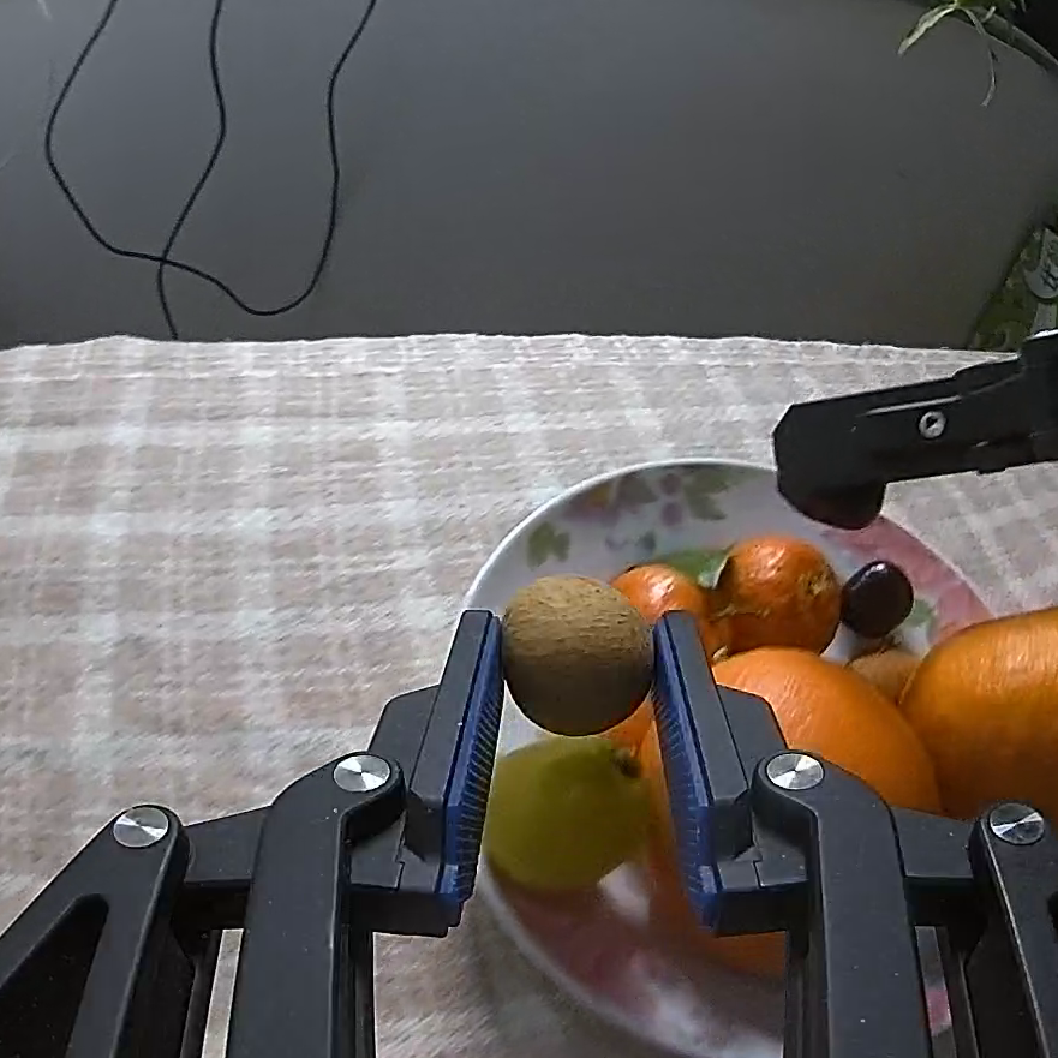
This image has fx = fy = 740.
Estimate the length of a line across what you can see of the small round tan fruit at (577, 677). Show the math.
Actual span ≈ 2.6 cm
Endpoints: (576, 577), (579, 734)
Span in the image = √((579 − 576)² + (734 − 577)²) = 157 px
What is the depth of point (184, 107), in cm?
41.3
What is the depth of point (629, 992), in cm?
11.6
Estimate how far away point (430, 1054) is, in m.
0.118
